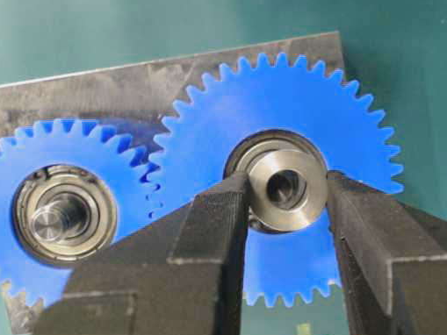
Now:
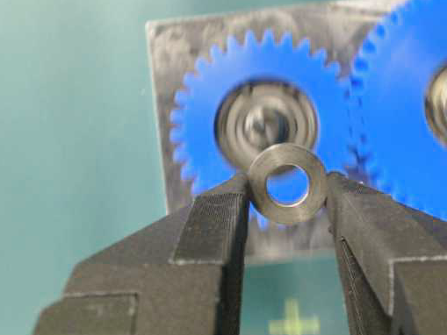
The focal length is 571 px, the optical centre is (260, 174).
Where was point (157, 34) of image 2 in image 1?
out of view
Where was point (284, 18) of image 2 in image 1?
[105, 79]
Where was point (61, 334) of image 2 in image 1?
on the gripper
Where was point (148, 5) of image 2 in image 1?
out of view
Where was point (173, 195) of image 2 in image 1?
hidden
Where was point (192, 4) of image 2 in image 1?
[20, 58]
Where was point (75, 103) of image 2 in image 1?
out of view
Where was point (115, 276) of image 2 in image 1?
on the gripper
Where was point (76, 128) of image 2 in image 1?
out of view
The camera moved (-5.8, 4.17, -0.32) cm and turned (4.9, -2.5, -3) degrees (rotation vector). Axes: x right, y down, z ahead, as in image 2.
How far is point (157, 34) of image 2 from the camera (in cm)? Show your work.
Same point in image 1: out of view, so can't triangulate
Depth by eye ≈ 22.8 cm
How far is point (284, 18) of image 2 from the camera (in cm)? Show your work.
Same point in image 1: (105, 79)
Lens distortion: small
Corrected for the turn = (105, 79) rotated by (-4.9, 2.5, 3) degrees = (137, 122)
Disparity in x = 137 - 284 = -147 px
Pixels from centre = 137 - 260 = -123 px
Depth = (focal length * move right - pixels from centre * move ahead) / disparity = (571 * (-5.8) - (-123) * (-0.32)) / (-147) = (-3311.8 - 39.36) / (-147) = -3351.16 / (-147) = 22.8 cm
